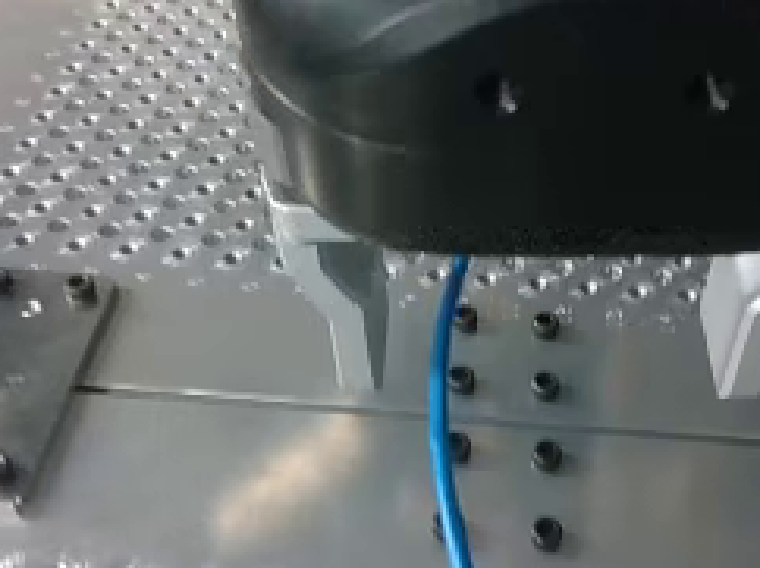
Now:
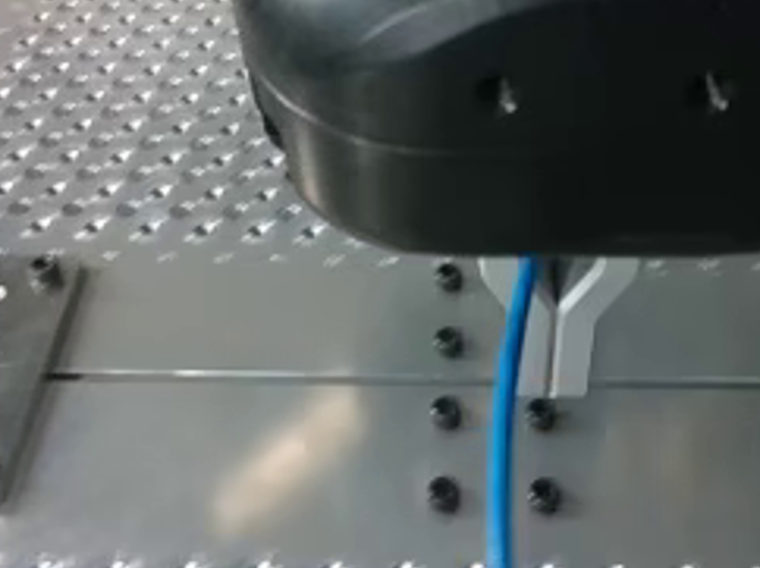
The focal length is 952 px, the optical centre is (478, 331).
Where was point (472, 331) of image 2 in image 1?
[484, 371]
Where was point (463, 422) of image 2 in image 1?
[471, 457]
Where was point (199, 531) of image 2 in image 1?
[209, 544]
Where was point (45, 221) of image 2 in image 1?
[83, 240]
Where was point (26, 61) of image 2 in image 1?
[72, 85]
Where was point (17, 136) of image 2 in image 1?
[59, 157]
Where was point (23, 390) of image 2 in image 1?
[52, 400]
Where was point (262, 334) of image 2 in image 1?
[283, 360]
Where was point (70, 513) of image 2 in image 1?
[90, 520]
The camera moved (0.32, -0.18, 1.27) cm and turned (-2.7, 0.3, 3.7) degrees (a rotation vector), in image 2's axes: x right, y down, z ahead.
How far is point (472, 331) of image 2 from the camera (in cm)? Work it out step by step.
Same point in image 1: (484, 371)
Lens distortion: small
With the camera's turn undone = (484, 371) rotated by (2.7, -0.3, -3.7) degrees = (480, 326)
Parallax in x = 480 - 472 = 8 px, too small to triangulate
Depth by eye ≈ 33.1 cm
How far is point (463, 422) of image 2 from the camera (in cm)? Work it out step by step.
Same point in image 1: (471, 457)
Lens distortion: small
With the camera's turn undone = (471, 457) rotated by (2.7, -0.3, -3.7) degrees = (473, 412)
Parallax in x = 473 - 463 = 10 px
Pixels from centre = 473 - 478 = -5 px
Depth = (focal length * move right - pixels from centre * move ahead) / parallax = (952 * 0.32 - (-5) * 1.27) / 10 = (304.64 - (-6.35)) / 10 = 310.99 / 10 = 31.1 cm
